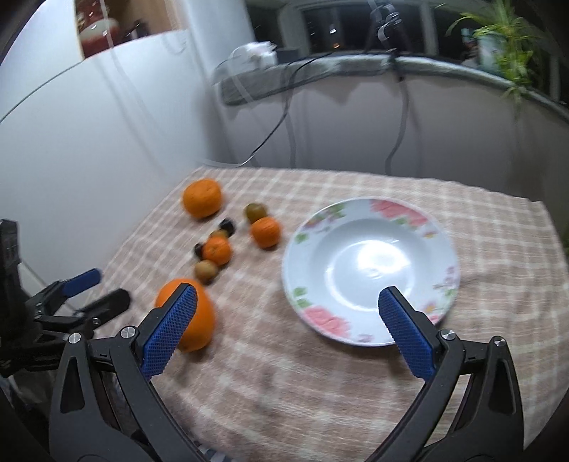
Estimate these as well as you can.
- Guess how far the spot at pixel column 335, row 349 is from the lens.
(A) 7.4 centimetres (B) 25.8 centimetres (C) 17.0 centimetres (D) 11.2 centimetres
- (C)
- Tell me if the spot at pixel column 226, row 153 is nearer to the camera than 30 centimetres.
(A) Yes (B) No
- (B)
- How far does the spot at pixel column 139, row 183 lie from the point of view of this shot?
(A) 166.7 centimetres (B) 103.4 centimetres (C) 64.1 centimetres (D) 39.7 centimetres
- (D)
